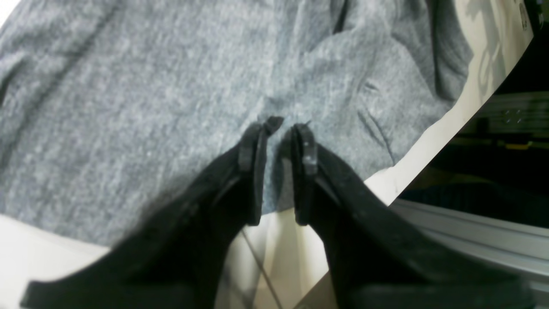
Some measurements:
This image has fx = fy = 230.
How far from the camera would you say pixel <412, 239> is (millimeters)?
56

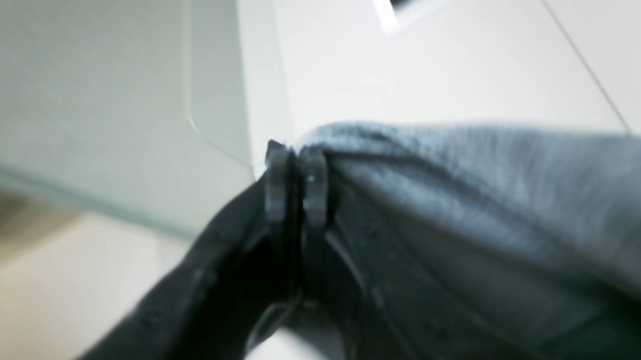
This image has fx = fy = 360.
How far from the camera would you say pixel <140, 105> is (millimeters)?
289

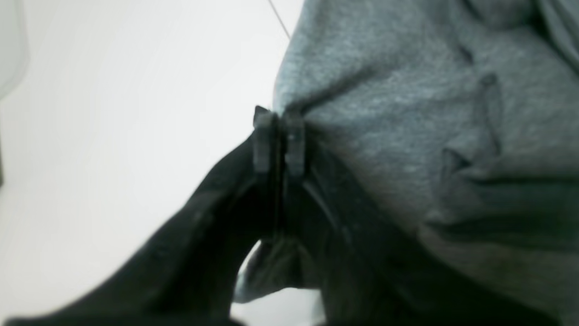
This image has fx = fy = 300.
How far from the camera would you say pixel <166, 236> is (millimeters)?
64

